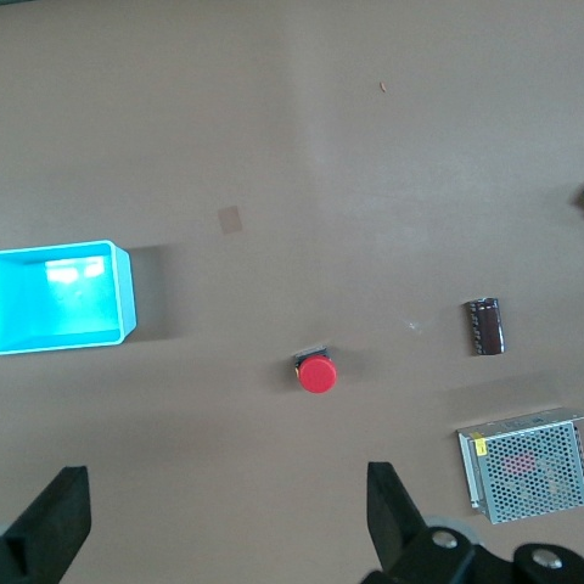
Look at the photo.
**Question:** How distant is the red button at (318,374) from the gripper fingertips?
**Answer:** 32.4 cm

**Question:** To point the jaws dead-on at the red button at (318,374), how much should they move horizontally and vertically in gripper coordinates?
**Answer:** 6.8 cm to the right and 4.4 cm down

